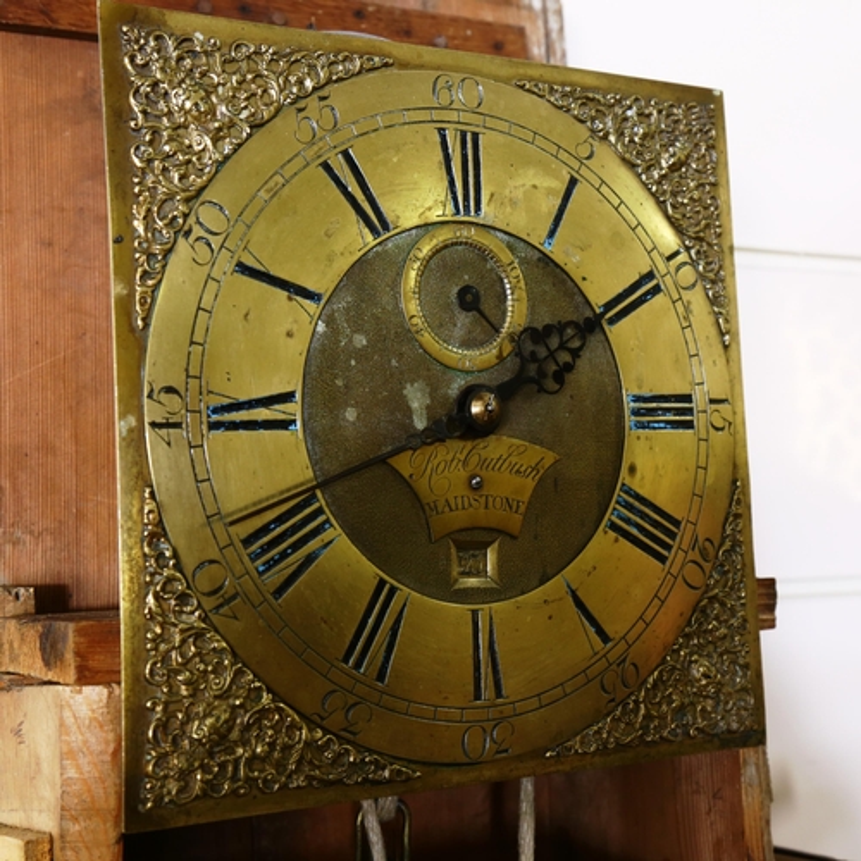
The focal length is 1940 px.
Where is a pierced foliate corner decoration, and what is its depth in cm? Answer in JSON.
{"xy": [202, 123], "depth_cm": 74.2}
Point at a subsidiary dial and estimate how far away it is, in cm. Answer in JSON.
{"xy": [464, 297], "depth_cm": 77.5}
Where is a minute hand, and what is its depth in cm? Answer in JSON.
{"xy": [407, 445], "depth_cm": 75.3}
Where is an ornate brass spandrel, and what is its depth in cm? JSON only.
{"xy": [222, 708], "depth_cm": 71.6}
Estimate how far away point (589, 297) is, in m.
0.80
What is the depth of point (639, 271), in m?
0.82
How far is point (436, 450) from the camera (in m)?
0.76
